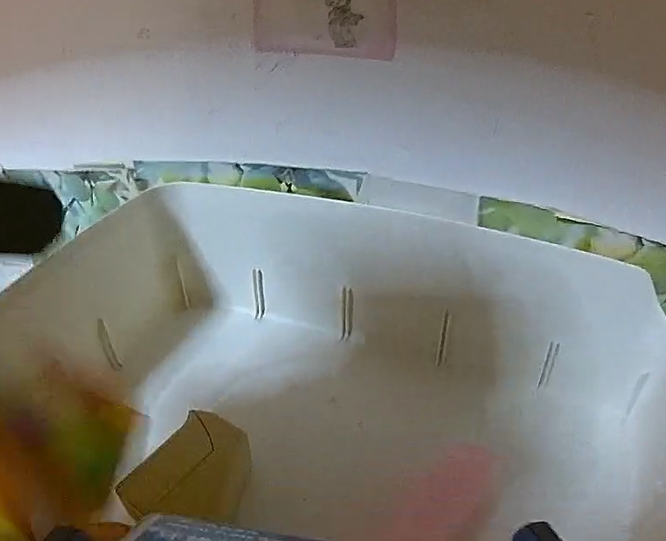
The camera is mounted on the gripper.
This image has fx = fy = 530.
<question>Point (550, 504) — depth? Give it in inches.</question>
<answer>approximately 8.4 in</answer>
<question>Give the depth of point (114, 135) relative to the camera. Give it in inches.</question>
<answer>approximately 12.6 in</answer>
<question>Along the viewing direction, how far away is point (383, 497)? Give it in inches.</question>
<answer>approximately 8.7 in</answer>
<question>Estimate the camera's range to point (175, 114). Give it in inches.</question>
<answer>approximately 11.7 in</answer>
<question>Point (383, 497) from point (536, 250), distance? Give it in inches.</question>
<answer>approximately 5.4 in</answer>
